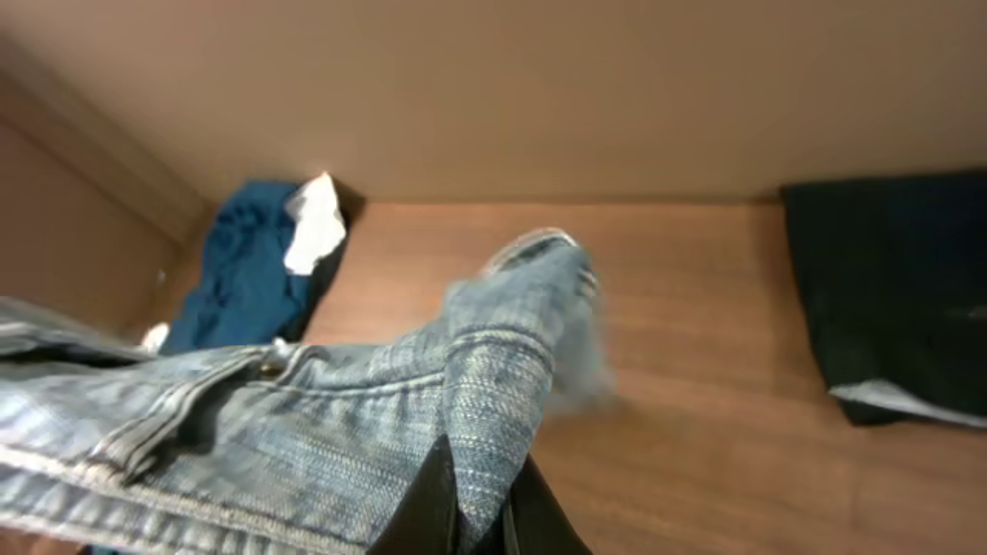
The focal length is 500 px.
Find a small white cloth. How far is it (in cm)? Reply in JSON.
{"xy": [316, 216], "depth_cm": 82.9}
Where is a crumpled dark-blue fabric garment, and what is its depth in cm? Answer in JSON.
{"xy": [239, 270], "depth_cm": 83.5}
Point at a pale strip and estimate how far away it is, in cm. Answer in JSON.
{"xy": [910, 403], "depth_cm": 41.2}
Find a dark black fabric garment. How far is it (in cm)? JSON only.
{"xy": [893, 285], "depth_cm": 44.2}
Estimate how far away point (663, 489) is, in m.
0.471
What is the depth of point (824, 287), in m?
0.467
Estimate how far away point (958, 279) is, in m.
0.427
